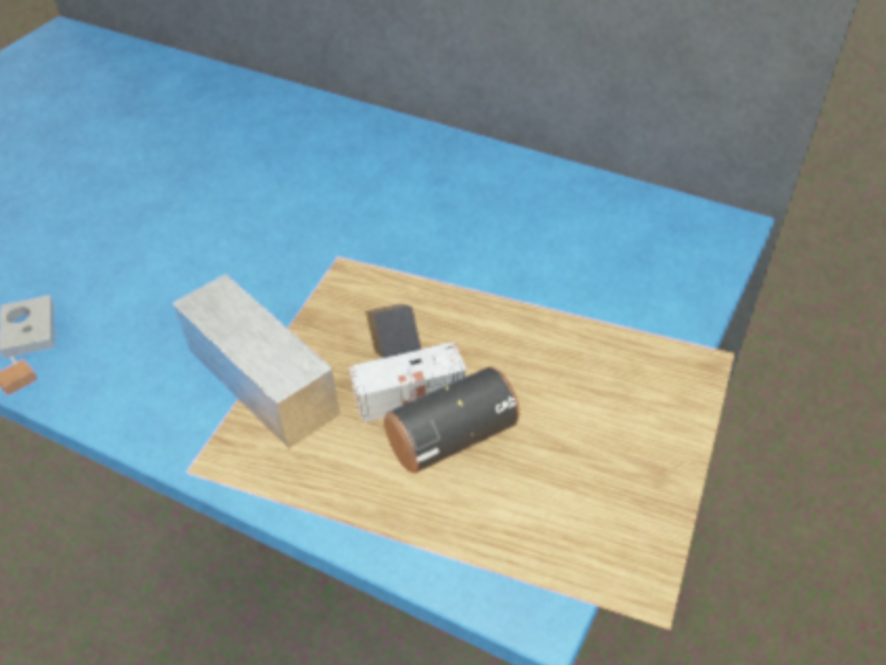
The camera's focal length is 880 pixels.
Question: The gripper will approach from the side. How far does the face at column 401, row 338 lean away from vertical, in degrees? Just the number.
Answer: 39

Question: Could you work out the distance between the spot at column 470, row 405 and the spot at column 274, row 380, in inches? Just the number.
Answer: 8

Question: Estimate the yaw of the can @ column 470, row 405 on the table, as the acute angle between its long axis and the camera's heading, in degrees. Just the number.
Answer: 62

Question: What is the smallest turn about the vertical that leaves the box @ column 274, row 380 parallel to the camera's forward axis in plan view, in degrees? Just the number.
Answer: 40

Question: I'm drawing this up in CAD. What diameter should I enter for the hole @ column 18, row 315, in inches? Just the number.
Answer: 1

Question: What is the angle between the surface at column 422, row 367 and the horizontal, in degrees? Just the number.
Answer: 2

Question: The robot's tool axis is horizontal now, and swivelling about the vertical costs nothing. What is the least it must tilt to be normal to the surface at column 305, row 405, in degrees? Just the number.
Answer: 0

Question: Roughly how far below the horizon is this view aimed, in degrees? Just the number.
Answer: 45

